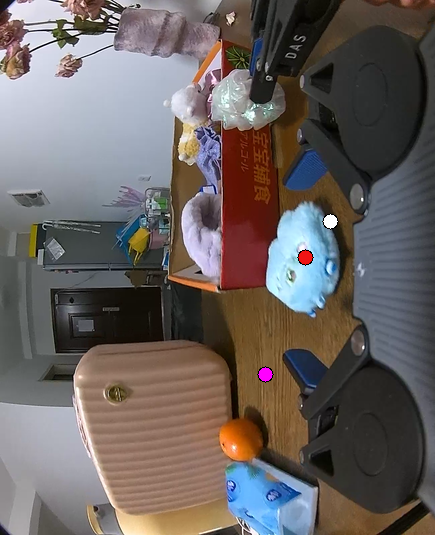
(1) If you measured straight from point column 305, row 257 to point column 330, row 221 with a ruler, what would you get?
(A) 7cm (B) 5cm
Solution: B
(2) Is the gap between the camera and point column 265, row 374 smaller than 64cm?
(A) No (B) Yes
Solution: B
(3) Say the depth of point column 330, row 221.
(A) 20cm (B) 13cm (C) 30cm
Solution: A
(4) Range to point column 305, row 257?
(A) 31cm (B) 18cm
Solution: B
